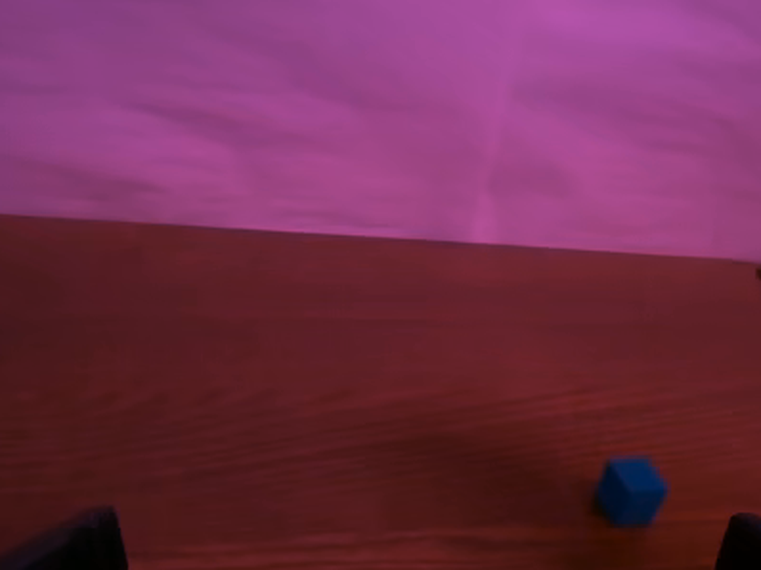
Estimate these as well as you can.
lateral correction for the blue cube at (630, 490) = Right: 10.7 centimeters
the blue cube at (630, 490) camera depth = 34.2 centimeters
